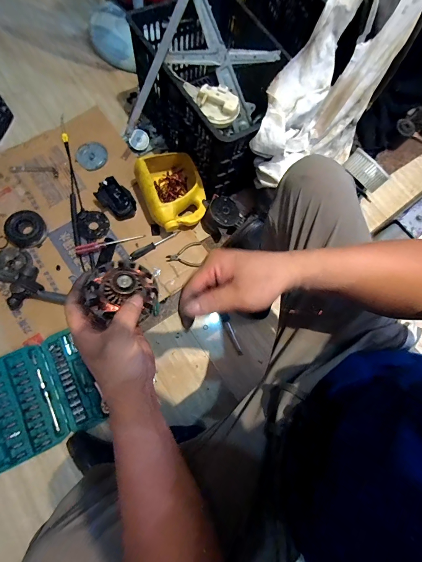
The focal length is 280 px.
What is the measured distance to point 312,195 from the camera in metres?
0.437

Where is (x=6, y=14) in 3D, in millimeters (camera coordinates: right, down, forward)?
(-828, -1081, 1147)

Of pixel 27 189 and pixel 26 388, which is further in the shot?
pixel 27 189

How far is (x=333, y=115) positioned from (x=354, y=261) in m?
0.776

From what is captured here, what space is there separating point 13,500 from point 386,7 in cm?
146.9

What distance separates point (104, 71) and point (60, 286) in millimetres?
850

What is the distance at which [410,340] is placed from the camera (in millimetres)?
450

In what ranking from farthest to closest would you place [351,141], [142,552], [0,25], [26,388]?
1. [0,25]
2. [351,141]
3. [26,388]
4. [142,552]

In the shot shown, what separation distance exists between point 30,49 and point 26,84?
5.82 inches

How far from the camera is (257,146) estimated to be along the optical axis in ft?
2.415

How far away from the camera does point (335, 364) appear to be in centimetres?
42.1

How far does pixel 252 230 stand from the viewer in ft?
2.739

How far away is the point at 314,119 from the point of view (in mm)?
853

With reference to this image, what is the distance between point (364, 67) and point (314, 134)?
0.672 ft

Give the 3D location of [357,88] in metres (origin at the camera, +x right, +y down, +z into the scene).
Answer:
(0.424, -0.559, 0.821)

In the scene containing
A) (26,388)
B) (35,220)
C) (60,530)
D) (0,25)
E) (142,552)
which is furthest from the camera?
(0,25)

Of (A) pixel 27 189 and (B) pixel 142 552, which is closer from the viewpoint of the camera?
(B) pixel 142 552

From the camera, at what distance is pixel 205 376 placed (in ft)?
2.564

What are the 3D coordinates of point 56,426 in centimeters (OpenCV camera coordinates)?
(-38.3, 36.1, 70.3)

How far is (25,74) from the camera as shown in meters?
1.048

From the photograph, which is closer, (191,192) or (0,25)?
(191,192)

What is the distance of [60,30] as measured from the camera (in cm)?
113.1

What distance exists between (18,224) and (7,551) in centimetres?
79.8
